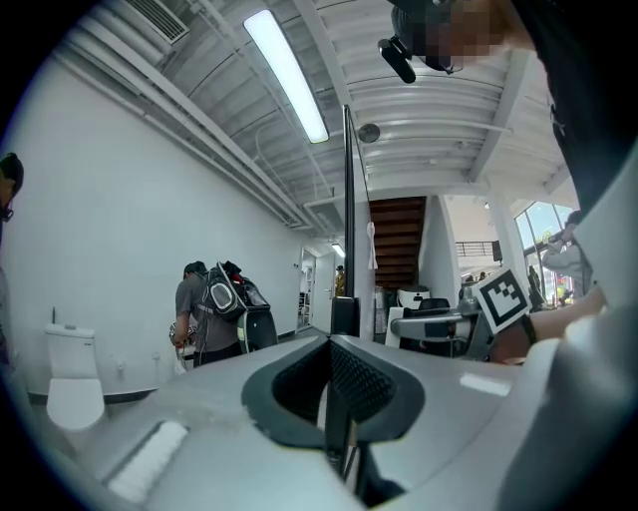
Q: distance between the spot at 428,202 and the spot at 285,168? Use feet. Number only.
7.7
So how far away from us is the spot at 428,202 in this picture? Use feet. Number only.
7.1
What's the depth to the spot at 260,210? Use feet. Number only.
7.7
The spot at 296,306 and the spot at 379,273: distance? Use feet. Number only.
6.6
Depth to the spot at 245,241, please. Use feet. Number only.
6.8
